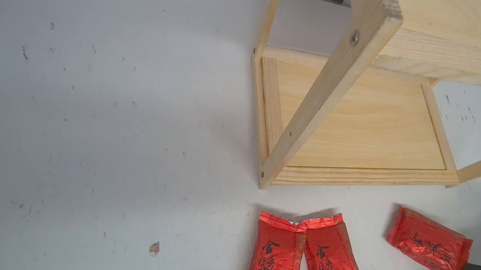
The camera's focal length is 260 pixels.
narrower than 2 cm, the red pkt at pixel <429, 243>? Return a boolean.
false

depth of the red pkt at pixel <429, 243>
Estimated at 32.4 cm.

